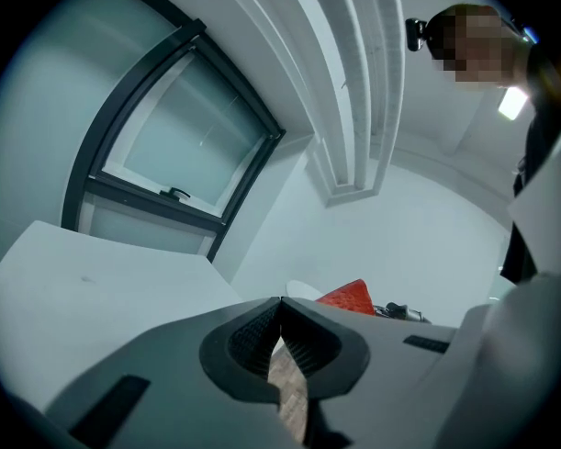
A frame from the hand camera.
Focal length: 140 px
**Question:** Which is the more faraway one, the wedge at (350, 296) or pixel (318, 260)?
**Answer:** Pixel (318, 260)

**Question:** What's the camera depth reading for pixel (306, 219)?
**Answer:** About 1392 mm

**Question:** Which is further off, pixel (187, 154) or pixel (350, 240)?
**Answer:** Pixel (350, 240)

